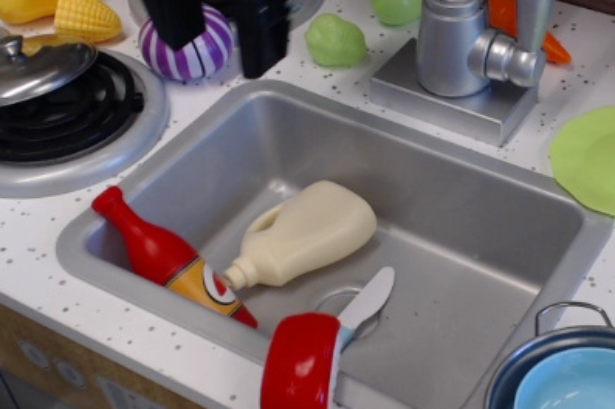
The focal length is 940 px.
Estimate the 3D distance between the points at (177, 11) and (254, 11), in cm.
6.9
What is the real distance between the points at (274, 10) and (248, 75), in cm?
4.1
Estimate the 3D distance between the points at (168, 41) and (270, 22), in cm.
7.0
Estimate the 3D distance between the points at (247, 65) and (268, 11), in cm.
3.3
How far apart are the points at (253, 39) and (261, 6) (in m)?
0.018
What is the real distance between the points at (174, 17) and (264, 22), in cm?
6.8
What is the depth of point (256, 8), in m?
0.430
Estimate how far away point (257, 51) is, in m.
0.449
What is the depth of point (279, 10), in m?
0.435
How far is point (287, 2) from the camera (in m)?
0.430
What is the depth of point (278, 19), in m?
0.446
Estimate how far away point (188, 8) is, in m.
0.484
